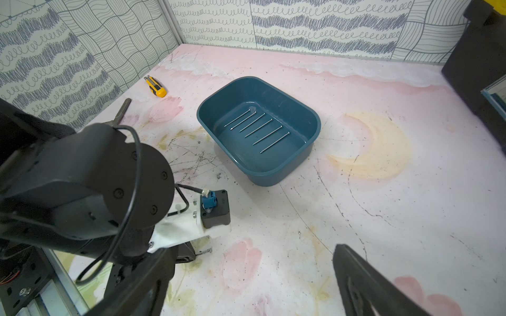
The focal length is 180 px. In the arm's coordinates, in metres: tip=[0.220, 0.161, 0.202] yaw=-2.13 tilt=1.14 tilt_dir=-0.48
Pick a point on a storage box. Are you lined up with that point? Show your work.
Storage box: pixel (273, 171)
Spot straight below the gripper: (276, 285)
Error right in the picture ≈ 0.012 m
Error up in the picture ≈ 0.126 m
Picture right, in the arm's axes = (cos(yaw), sin(yaw)) = (cos(-2.13), sin(-2.13)) = (-0.531, -0.848)
Picture up, in the arm's axes = (-sin(yaw), cos(yaw)) = (0.848, -0.531)
Move = error right × picture right + error up × picture up = 0.012 × (-0.531, -0.848) + 0.126 × (0.848, -0.531) = (0.100, -0.077) m
Target = tip + move = (0.220, 0.161) + (0.100, -0.077) = (0.320, 0.084) m
Length of the move = √(0.100² + (-0.077)²) = 0.126 m
Lined up (within 0.02 m)? 0.126 ≥ 0.02, so no
